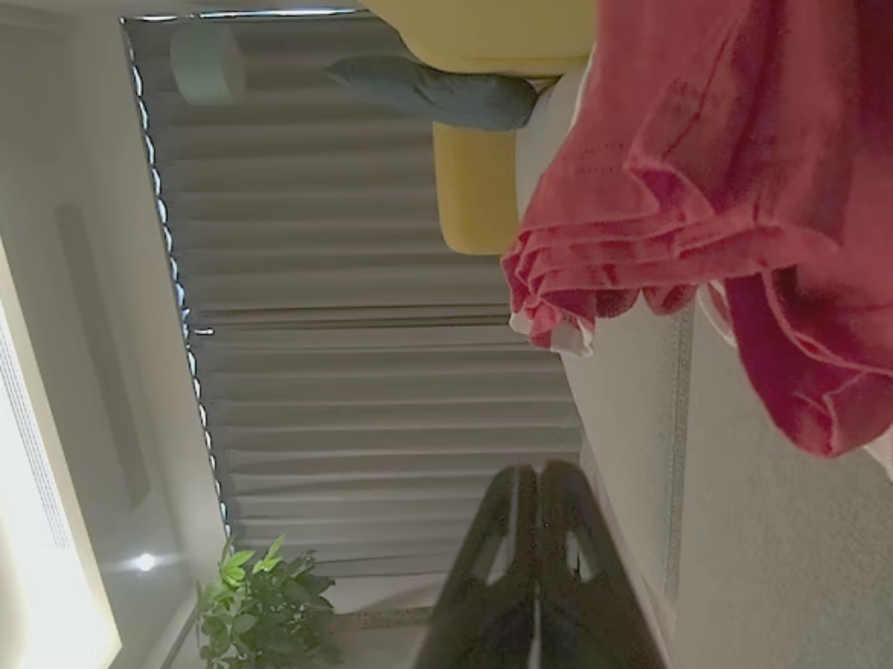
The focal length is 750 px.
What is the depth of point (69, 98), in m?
3.403
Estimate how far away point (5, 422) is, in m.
2.956
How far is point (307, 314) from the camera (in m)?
3.865
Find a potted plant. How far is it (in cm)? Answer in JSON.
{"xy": [265, 617], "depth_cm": 354.8}
